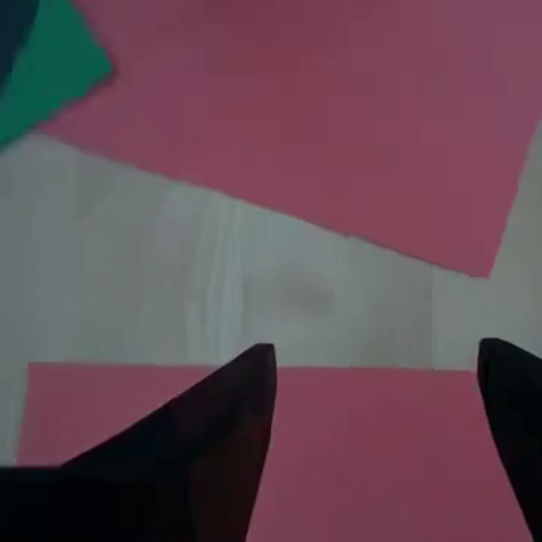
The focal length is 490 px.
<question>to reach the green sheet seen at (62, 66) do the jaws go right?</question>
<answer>no</answer>
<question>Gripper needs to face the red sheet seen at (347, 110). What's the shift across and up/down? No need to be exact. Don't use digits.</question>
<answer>zero centimetres left / five centimetres up</answer>
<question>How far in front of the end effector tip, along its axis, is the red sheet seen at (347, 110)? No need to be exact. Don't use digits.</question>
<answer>sixteen centimetres</answer>
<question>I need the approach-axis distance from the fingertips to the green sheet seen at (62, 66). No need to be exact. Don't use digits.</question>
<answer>eighteen centimetres</answer>
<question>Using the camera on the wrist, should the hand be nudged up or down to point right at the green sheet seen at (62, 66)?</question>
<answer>up</answer>
